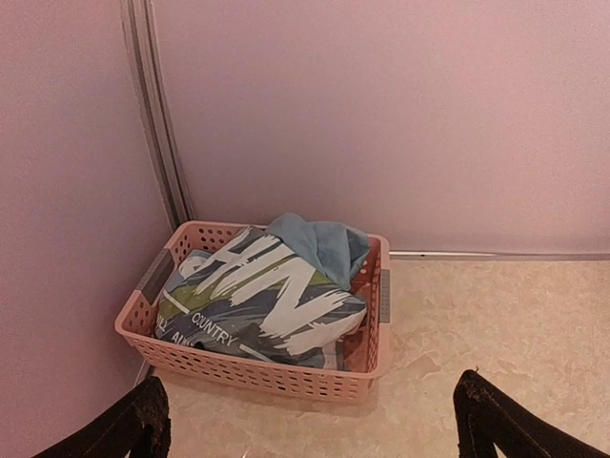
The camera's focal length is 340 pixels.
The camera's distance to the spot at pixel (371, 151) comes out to 0.455 m.
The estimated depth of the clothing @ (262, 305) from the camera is 0.327 m.
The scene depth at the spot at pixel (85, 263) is 0.320 m.
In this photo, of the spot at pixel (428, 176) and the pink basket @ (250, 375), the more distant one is the spot at pixel (428, 176).
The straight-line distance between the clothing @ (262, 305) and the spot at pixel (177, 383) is 0.158 m.
